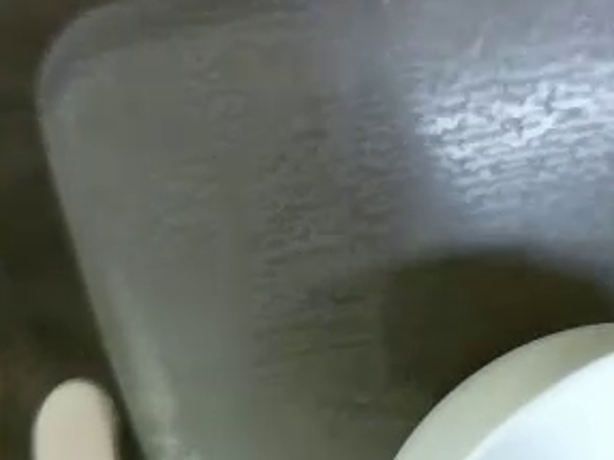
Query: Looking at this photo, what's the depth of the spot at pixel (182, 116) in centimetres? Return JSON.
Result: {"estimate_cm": 16.4}
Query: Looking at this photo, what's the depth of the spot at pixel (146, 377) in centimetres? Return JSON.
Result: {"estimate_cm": 18.0}
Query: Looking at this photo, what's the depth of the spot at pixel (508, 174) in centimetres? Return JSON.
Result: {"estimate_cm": 17.2}
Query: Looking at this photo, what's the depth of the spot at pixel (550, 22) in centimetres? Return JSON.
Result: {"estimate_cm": 16.3}
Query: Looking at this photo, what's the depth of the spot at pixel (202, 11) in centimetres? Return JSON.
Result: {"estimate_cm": 15.9}
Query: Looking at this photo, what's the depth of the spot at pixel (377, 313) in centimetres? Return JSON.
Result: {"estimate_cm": 18.2}
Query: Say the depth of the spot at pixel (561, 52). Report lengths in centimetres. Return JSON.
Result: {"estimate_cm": 16.4}
